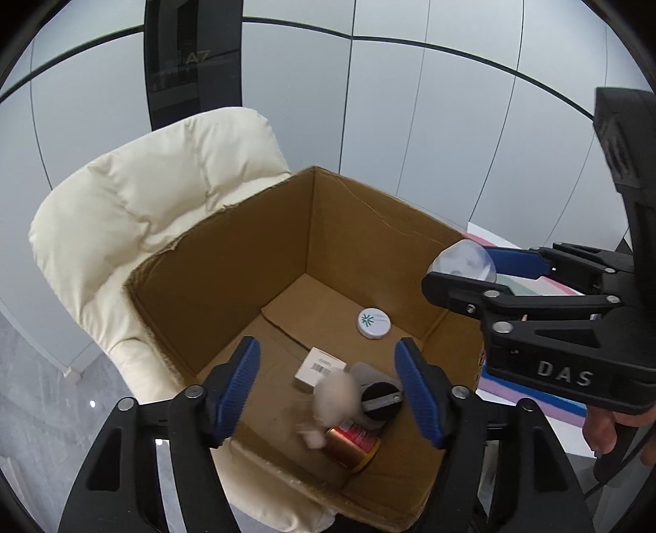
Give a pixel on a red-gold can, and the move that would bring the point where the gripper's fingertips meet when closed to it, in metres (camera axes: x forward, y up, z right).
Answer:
[355, 445], offset (0.107, -0.155, 0.033)

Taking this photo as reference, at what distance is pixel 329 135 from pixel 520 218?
3.830 ft

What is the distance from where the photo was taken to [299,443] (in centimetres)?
27.9

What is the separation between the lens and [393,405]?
0.280 m

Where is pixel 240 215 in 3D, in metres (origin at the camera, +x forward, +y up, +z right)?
(0.265, 0.069, -0.095)

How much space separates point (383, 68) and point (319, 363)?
1429 millimetres

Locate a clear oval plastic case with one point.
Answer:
[463, 260]

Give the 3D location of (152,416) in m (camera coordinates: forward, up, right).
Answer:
(0.061, -0.048, -0.060)

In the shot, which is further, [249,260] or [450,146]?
[450,146]

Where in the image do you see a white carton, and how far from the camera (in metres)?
(317, 367), 0.309 metres

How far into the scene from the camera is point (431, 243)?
300mm

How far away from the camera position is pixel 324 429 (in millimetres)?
263

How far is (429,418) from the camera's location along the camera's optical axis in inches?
2.79

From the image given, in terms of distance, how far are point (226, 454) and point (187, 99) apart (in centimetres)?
294.5

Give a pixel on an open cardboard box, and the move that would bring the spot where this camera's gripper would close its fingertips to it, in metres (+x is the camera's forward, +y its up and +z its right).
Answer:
[229,262], offset (0.155, 0.052, -0.115)

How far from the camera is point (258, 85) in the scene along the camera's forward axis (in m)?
0.761

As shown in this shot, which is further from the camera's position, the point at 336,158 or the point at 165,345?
the point at 336,158

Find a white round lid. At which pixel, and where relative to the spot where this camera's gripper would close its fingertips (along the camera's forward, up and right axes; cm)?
[373, 323], offset (27.4, -4.1, 7.8)

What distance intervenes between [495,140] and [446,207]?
0.499 m

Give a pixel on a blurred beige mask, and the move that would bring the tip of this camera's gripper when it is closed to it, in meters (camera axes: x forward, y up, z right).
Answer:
(333, 396), offset (0.133, -0.100, 0.008)

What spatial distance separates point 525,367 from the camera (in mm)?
62

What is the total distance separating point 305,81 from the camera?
3.026 ft

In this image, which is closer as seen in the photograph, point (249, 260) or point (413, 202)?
point (249, 260)
